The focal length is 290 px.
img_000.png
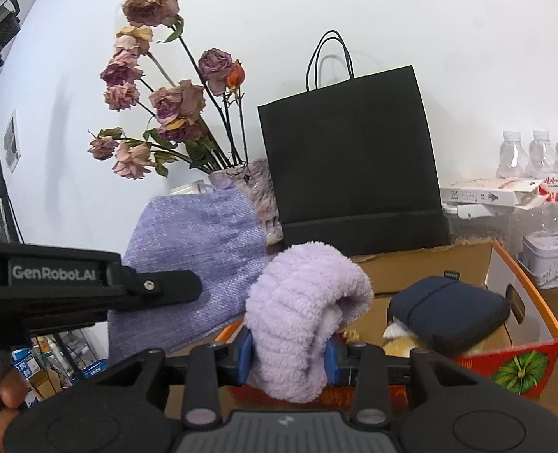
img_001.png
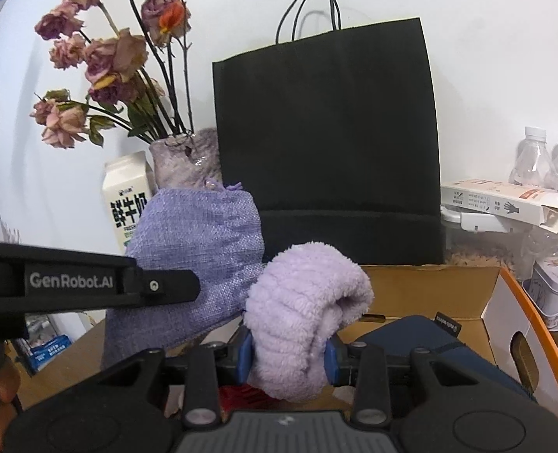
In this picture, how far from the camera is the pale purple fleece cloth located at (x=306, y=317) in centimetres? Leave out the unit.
10.8
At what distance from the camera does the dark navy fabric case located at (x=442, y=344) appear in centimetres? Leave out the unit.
13.2
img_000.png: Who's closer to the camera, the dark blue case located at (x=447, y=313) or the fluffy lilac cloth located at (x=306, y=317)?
fluffy lilac cloth
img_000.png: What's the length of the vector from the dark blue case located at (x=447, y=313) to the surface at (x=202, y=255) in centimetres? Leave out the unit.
17.7
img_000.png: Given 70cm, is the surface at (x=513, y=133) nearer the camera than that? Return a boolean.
true
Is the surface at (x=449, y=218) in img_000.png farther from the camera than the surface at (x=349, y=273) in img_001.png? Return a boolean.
true
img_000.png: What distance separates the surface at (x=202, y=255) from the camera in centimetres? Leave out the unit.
18.0
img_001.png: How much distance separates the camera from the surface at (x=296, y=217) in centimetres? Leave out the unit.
32.7
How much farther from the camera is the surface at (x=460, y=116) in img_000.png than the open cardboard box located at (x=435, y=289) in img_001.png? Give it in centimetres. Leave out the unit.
12.2
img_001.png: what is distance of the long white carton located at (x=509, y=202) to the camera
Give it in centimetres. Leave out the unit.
21.2
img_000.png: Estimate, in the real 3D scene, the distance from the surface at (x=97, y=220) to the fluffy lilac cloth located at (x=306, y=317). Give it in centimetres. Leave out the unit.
105.5
